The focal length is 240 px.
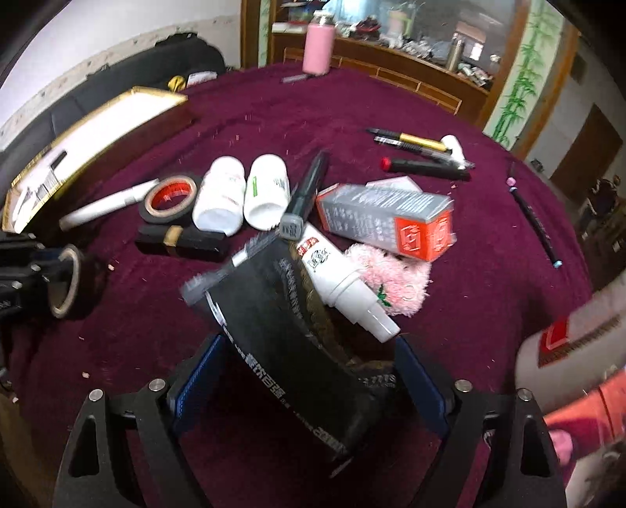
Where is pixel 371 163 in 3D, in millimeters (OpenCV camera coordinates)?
(68, -118, 242)

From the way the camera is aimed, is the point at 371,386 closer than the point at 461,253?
Yes

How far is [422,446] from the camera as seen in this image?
10.8cm

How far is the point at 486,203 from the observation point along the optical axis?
0.244m

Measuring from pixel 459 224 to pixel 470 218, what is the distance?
1.05 inches

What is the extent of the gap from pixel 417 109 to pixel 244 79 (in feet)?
1.238

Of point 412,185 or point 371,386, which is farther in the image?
point 412,185

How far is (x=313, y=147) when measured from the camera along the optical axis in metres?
0.246

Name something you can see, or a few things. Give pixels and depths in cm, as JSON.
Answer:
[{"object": "black pouch", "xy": [290, 332], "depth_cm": 10.8}]

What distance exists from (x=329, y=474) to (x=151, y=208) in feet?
0.744

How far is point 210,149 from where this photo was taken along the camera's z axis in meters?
0.233

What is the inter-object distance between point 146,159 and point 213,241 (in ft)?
0.633

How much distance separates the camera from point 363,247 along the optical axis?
0.152 metres

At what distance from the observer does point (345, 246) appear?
6.99 inches

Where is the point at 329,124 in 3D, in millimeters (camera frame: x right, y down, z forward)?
(27, -201, 286)

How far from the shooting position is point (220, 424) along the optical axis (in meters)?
0.107

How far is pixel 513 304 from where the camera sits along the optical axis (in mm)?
167

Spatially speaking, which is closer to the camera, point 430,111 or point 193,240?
point 193,240
